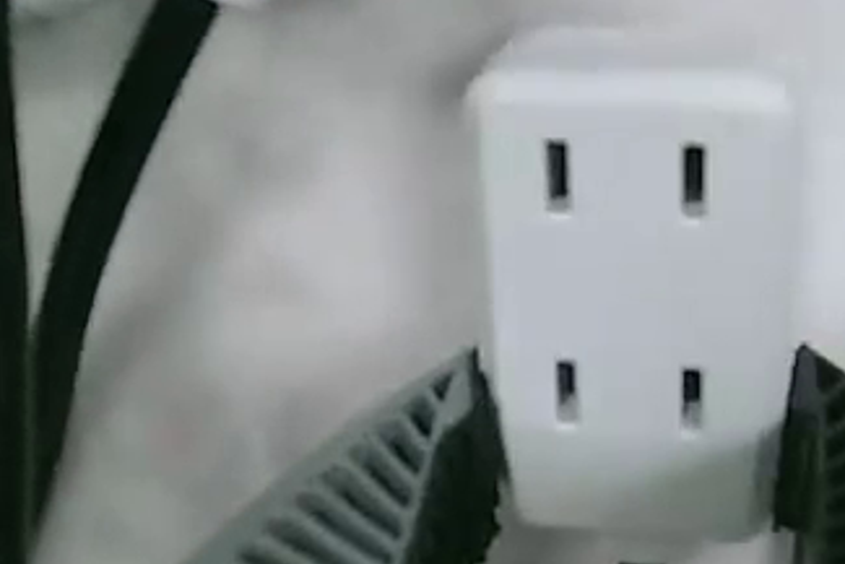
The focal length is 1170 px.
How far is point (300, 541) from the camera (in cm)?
9.5
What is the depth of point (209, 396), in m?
0.14
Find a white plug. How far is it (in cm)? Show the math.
Pixel: (640, 165)
Opposite edges: (490, 287), (794, 287)
Size in the image = 794 − 490 = 304 px
Real size ≈ 2.7 cm
Depth = focal length × real size ÷ size in the image = 1170 × 2.7 ÷ 304 = 10.4 cm
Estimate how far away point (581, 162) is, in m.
0.10
